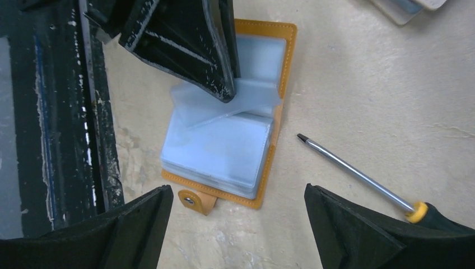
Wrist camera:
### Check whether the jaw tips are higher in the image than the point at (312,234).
yes

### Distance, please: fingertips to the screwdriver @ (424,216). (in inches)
~5.2 inches

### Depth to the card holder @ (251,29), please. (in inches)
~8.1 inches

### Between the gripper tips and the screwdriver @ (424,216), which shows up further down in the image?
the screwdriver @ (424,216)

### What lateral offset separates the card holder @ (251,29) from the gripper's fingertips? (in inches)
0.4 inches right

